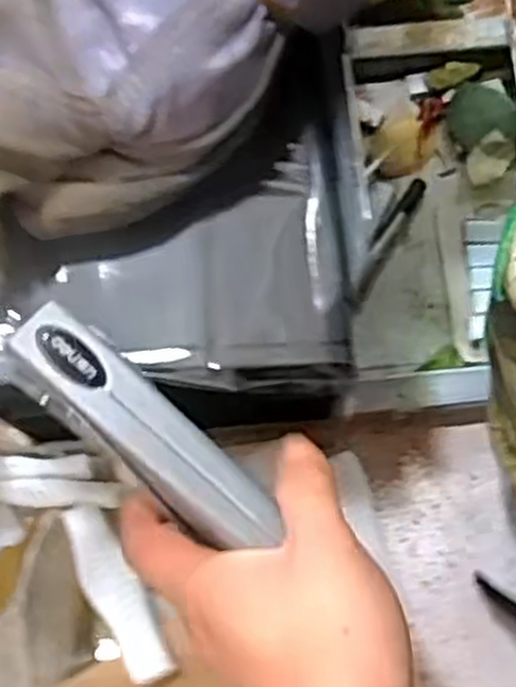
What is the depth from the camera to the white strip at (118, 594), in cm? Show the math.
Edges: (69, 508), (165, 678)
True size across the line of sight ≈ 9.0 cm
Size in the image = √((165 − 69)² + (678 − 508)²) = 195 px
Focal length ≈ 850 px
Distance from the camera = focal length × true size ÷ size in the image = 850 × 9.0 ÷ 195 = 39.2 cm
